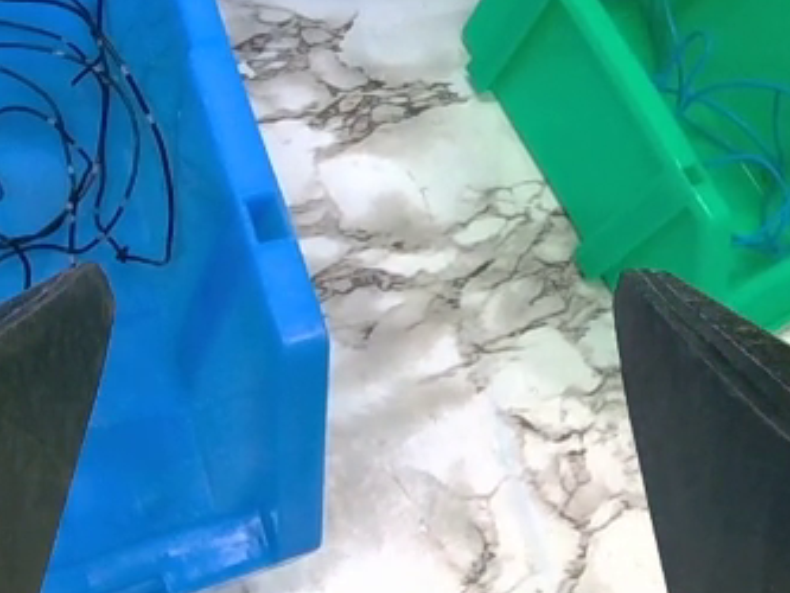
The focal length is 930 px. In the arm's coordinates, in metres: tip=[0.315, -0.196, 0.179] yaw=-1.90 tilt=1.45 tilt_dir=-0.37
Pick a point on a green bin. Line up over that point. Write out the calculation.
Green bin: pixel (568, 36)
Going straight down, the gripper lands at: (276, 427)
Gap right in the picture ≈ 0.100 m
Gap up in the picture ≈ 0.160 m
Picture right, in the arm's axes = (cos(yaw), sin(yaw)) = (cos(-1.90), sin(-1.90)) = (-0.323, -0.946)
Picture up, in the arm's axes = (-sin(yaw), cos(yaw)) = (0.946, -0.323)
Move = gap right · picture right + gap up · picture up = 0.100 · (-0.323, -0.946) + 0.160 · (0.946, -0.323) = (0.119, -0.146) m
Goal = tip + move = (0.315, -0.196) + (0.119, -0.146) = (0.434, -0.342) m
Distance to move = √(0.119² + (-0.146)²) = 0.188 m
Already lined up (within 0.02 m)? 0.188 ≥ 0.02, so no
